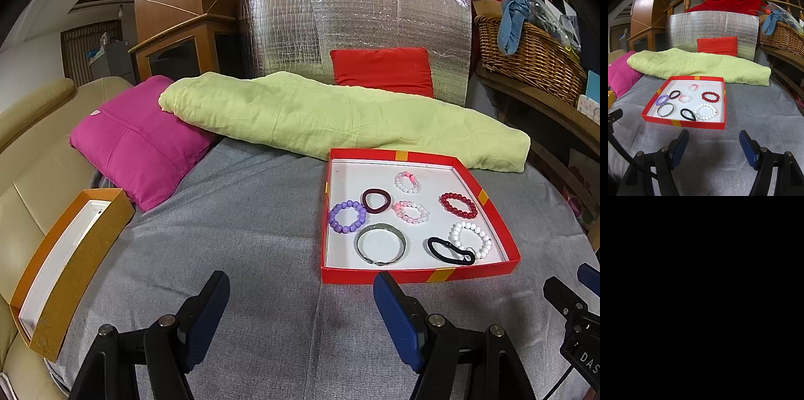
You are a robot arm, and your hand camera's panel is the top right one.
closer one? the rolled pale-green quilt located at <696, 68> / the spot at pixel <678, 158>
The spot at pixel <678, 158> is in front.
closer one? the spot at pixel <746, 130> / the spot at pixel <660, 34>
The spot at pixel <746, 130> is in front.
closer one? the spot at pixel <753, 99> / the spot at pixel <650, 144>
The spot at pixel <650, 144> is in front.
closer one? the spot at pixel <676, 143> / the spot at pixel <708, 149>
The spot at pixel <676, 143> is in front.
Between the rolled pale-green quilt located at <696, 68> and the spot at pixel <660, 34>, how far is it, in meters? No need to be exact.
Roughly 0.85 m.
